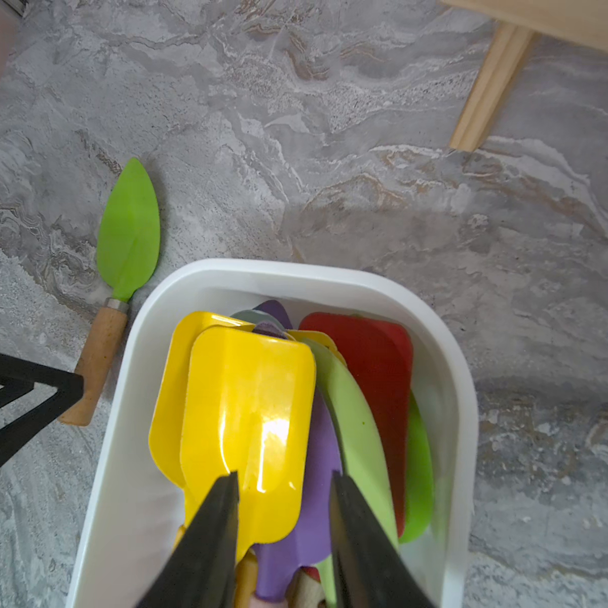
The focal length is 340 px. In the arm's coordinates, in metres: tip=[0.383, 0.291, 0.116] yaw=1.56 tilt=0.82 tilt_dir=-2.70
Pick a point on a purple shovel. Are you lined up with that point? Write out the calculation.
Purple shovel: pixel (304, 547)
Going straight down, the gripper lands at: (333, 466)
Gap right in the picture ~ -0.019 m
Gap up in the picture ~ -0.033 m
Picture right, in the arm's axes = (cos(yaw), sin(yaw)) = (cos(1.56), sin(1.56)) = (0.011, 1.000)
Picture up, in the arm's axes = (-sin(yaw), cos(yaw)) = (-1.000, 0.011)
Move = gap right * picture right + gap up * picture up = -0.019 * (0.011, 1.000) + (-0.033) * (-1.000, 0.011) = (0.033, -0.019) m
New position = tip + move = (0.383, 0.291) + (0.033, -0.019) = (0.416, 0.272) m
Distance to move = sqrt(0.033**2 + (-0.019)**2) = 0.038 m
Lined up (within 0.02 m)? 0.038 >= 0.02, so no
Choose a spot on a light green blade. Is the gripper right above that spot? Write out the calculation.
Light green blade: pixel (128, 243)
Going straight down, the gripper lands at: (333, 466)
Gap right in the picture ~ -0.185 m
Gap up in the picture ~ 0.137 m
Picture right, in the arm's axes = (cos(yaw), sin(yaw)) = (cos(1.56), sin(1.56)) = (0.011, 1.000)
Picture up, in the arm's axes = (-sin(yaw), cos(yaw)) = (-1.000, 0.011)
Move = gap right * picture right + gap up * picture up = -0.185 * (0.011, 1.000) + 0.137 * (-1.000, 0.011) = (-0.139, -0.183) m
New position = tip + move = (0.383, 0.291) + (-0.139, -0.183) = (0.244, 0.108) m
Distance to move = sqrt((-0.139)**2 + (-0.183)**2) = 0.230 m
Lined up (within 0.02 m)? 0.230 >= 0.02, so no
